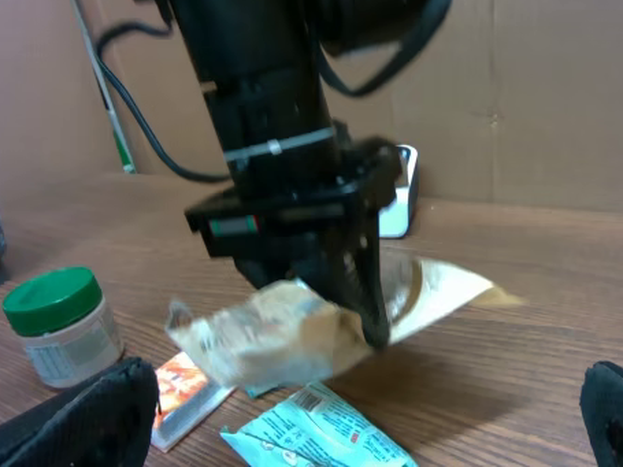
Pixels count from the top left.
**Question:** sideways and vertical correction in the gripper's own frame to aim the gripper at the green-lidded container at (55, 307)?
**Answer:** 251 mm to the left, 136 mm down

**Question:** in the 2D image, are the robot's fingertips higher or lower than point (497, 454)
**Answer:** higher

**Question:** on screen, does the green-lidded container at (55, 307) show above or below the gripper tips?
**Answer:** above

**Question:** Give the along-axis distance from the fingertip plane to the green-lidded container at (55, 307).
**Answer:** 212 mm

